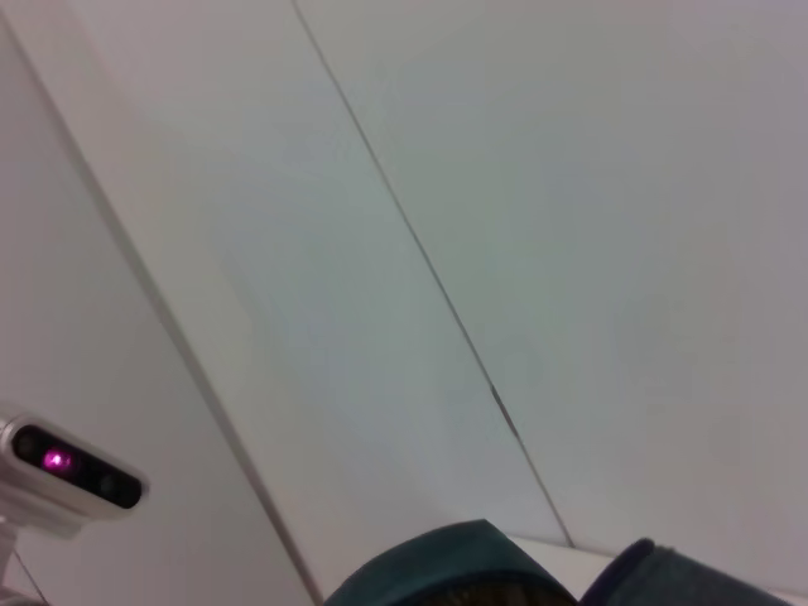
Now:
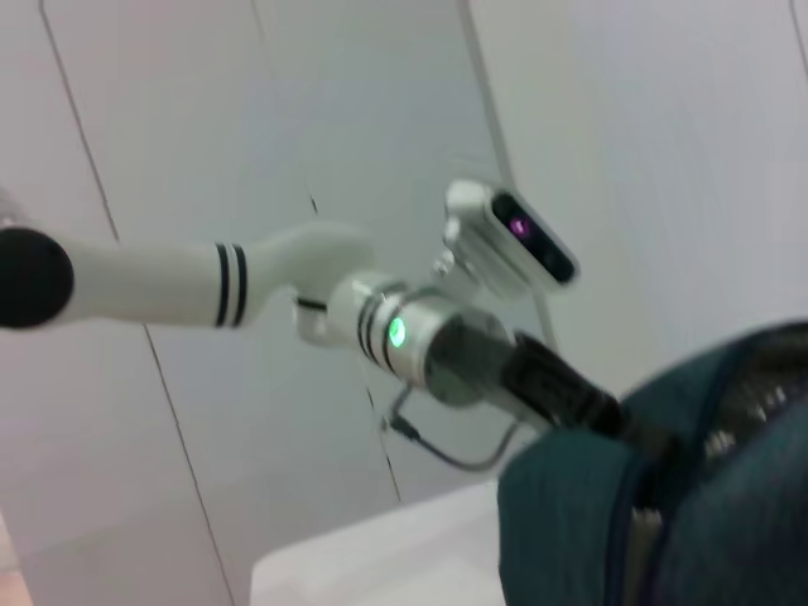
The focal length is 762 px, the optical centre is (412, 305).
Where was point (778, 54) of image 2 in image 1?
[378, 214]
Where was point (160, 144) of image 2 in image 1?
out of view
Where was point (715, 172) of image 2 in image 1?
[356, 333]
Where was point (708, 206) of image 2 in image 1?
[361, 366]
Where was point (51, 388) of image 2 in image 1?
out of view
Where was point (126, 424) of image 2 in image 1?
out of view
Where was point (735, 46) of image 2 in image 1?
[334, 205]
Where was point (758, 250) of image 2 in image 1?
[420, 411]
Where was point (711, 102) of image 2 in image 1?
[330, 262]
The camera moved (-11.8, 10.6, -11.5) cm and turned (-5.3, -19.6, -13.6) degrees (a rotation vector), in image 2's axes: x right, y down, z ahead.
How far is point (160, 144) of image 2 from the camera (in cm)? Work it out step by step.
In image 1: out of view, so can't triangulate
Depth ≈ 139.0 cm
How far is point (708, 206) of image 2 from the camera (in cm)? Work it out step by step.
In image 1: (361, 366)
Lens distortion: small
Corrected for the turn = (361, 366) rotated by (5.3, 19.6, 13.6) degrees = (620, 314)
Disparity in y = 314 − 206 = 108 px
Pixels from centre = 314 − 305 = 9 px
Depth = (focal length × move down − pixels from centre × move ahead) / disparity = (762 × 10.6 − 9 × (-11.5)) / 108 = (8077.2 − (-103.5)) / 108 = 8180.7 / 108 = 75.7 cm
